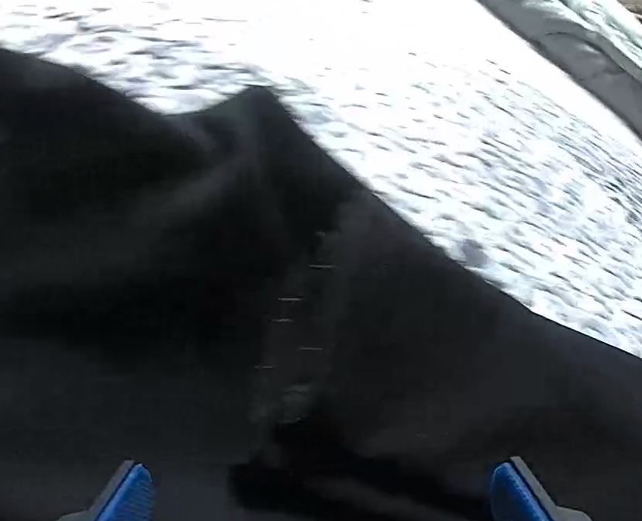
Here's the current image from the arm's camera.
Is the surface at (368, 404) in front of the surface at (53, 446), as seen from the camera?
nope
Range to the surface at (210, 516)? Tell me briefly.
About 5 in from the camera.
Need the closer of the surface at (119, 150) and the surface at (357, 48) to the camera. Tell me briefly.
Closer: the surface at (119, 150)
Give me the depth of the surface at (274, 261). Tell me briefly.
Roughly 8 in from the viewpoint.
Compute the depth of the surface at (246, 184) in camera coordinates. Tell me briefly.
8 in from the camera.
